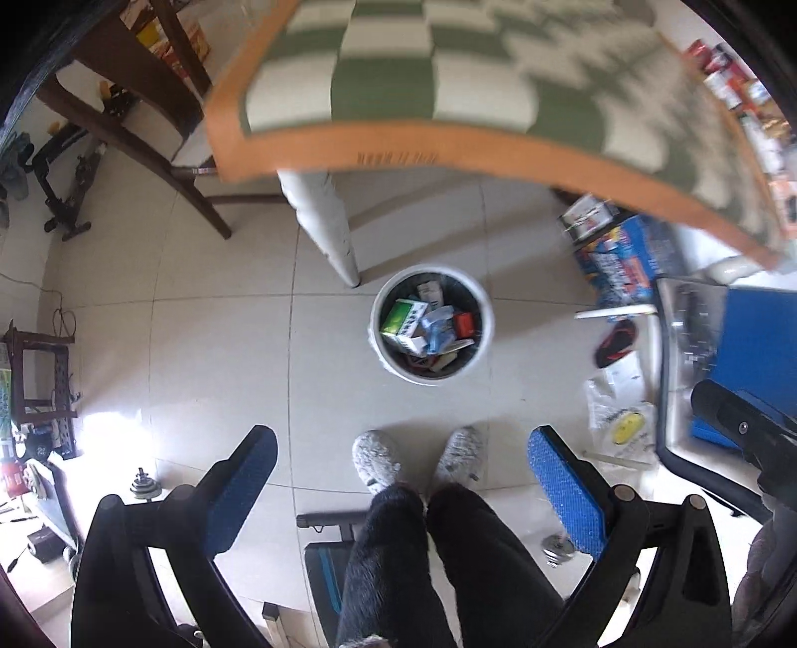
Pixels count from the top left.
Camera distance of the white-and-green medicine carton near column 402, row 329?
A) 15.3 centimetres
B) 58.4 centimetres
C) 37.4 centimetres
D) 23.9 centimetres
B
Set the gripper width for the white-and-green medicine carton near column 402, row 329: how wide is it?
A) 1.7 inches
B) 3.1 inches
B
